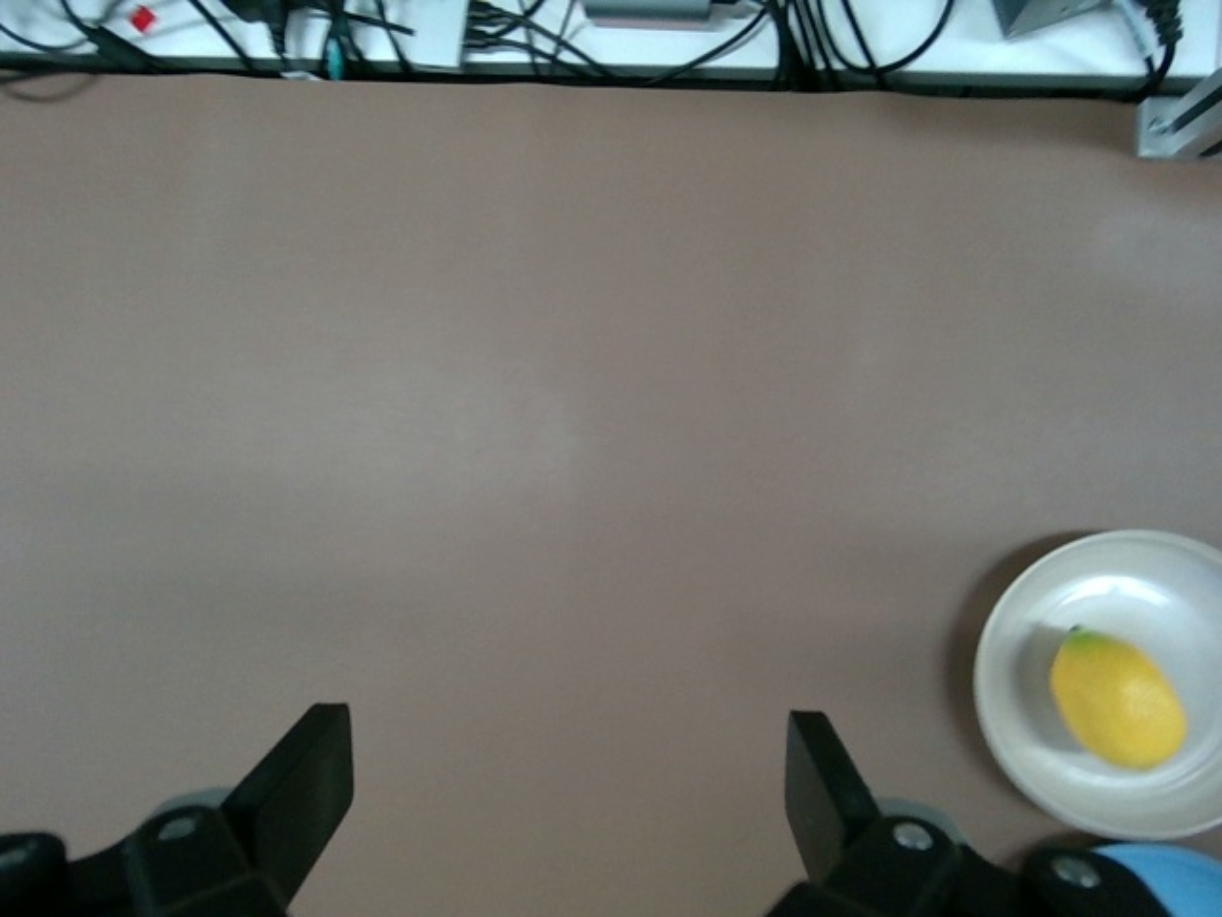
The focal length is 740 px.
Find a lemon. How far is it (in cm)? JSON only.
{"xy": [1117, 705], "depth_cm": 43.1}
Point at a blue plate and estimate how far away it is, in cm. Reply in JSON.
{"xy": [1180, 877], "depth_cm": 47.8}
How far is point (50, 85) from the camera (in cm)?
60.7
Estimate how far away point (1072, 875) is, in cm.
9.5
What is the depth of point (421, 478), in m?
0.558
